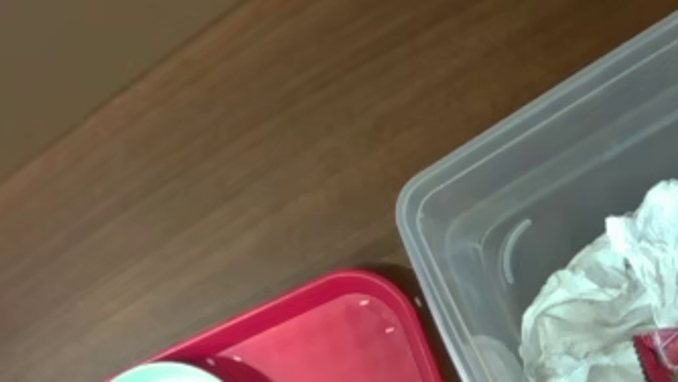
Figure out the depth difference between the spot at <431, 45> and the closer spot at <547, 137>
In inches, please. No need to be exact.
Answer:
Around 5 inches.
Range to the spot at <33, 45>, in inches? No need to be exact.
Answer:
Around 19 inches.
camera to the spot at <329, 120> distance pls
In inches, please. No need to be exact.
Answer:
Around 18 inches.
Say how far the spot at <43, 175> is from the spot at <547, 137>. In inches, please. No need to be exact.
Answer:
Around 17 inches.
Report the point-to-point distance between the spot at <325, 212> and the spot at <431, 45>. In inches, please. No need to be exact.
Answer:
Around 5 inches.
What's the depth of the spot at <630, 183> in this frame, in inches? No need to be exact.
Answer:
Around 14 inches.
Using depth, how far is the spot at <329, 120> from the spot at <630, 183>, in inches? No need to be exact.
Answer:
Around 8 inches.
